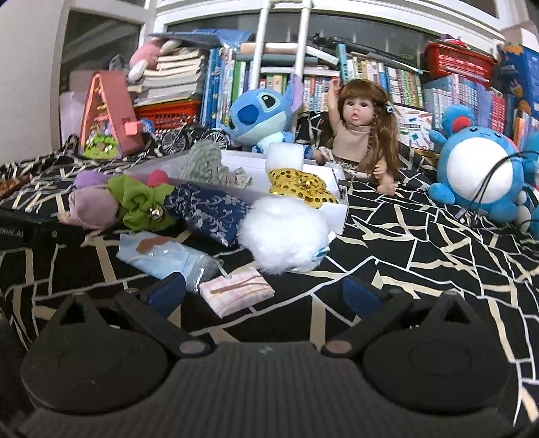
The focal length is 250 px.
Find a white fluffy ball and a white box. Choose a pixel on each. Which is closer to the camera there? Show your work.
White fluffy ball: pixel (285, 233), depth ≈ 18.7 cm
White box: pixel (253, 163), depth ≈ 48.5 cm
Depths: 18.7 < 48.5
Closer: white fluffy ball
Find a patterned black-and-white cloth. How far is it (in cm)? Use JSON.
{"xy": [403, 241], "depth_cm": 25.8}
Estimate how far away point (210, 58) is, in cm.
56.0
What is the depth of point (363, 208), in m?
0.339
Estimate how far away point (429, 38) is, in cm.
55.1
